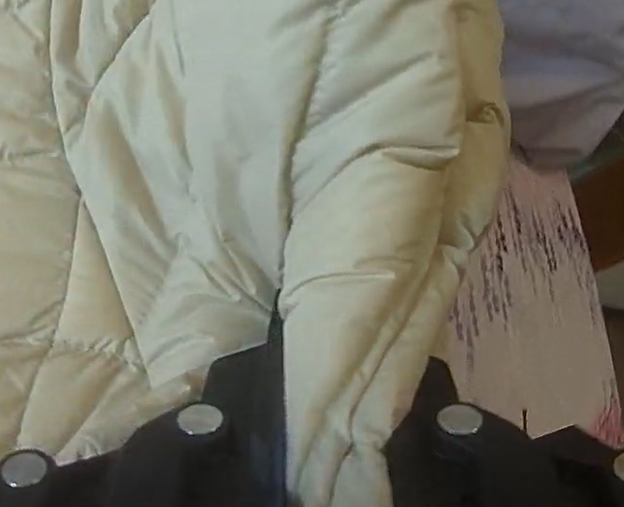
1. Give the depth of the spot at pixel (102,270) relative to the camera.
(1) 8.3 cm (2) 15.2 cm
(2)
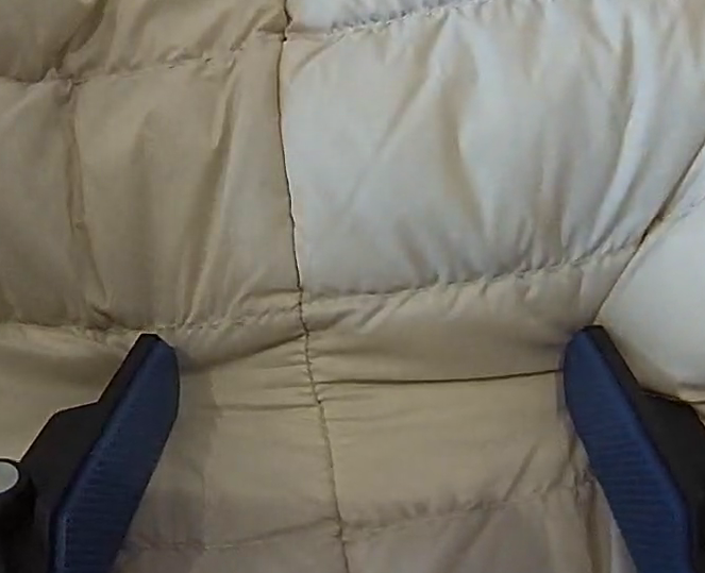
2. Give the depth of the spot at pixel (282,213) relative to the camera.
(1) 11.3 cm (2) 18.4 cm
(1)
